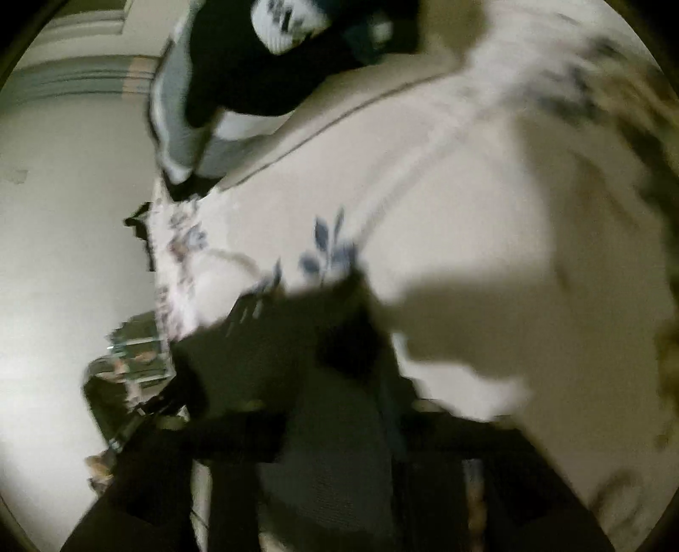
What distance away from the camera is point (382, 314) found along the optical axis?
14.4 cm

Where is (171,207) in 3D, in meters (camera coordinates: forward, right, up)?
(0.440, -0.354, 0.165)

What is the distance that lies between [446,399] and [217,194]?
30.6 cm

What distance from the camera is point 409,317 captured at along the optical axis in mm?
133

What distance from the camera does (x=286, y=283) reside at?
0.640 ft

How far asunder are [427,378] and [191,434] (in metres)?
0.117

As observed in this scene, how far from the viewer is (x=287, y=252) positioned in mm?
191

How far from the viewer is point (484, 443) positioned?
2.18 inches

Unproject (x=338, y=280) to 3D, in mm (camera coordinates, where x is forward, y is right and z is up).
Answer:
(163, -1, 3)

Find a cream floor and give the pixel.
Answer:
(63, 234)

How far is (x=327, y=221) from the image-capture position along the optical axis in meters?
0.164

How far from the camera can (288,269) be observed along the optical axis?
19.2 cm

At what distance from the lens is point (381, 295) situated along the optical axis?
0.472 ft

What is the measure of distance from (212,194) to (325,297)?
22.4 cm
